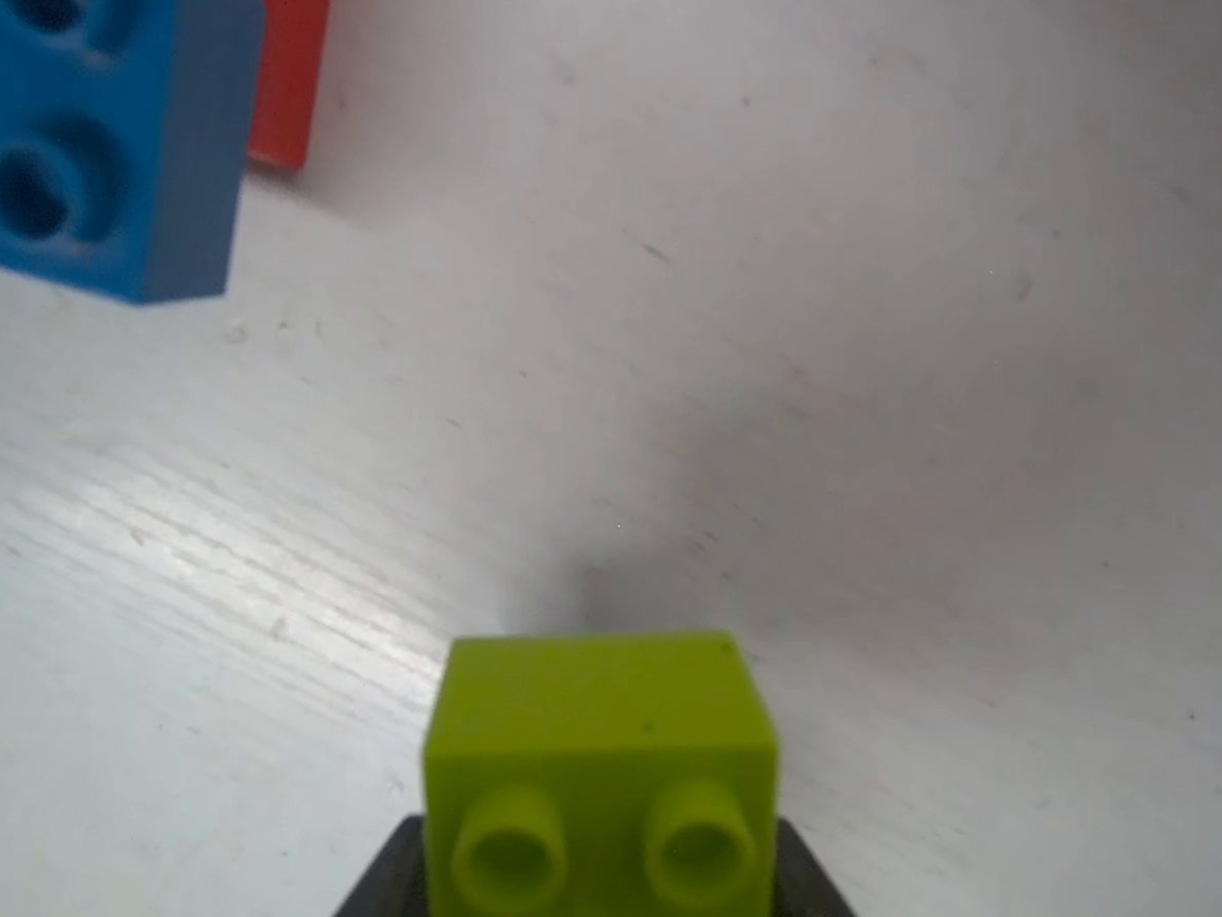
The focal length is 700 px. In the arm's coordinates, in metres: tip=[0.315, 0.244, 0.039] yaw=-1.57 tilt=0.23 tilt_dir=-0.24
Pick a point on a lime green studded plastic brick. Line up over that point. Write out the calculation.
Lime green studded plastic brick: at (606, 705)
Going straight down, the gripper lands at: (571, 721)
Gap right in the image ≈ 0.001 m
Gap up in the image ≈ 0.032 m
Image right, in the arm's axes = (cos(yaw), sin(yaw)) = (cos(-1.57), sin(-1.57)) = (0.001, -1.000)
Image up, in the arm's axes = (-sin(yaw), cos(yaw)) = (1.000, 0.001)
Move = gap right × image right + gap up × image up = 0.001 × (0.001, -1.000) + 0.032 × (1.000, 0.001) = (0.032, -0.001) m
Target = tip + move = (0.315, 0.244) + (0.032, -0.001) = (0.347, 0.243) m
Distance to move = √(0.032² + (-0.001)²) = 0.032 m
Already lined up (within 0.02 m)? 0.032 ≥ 0.02, so no
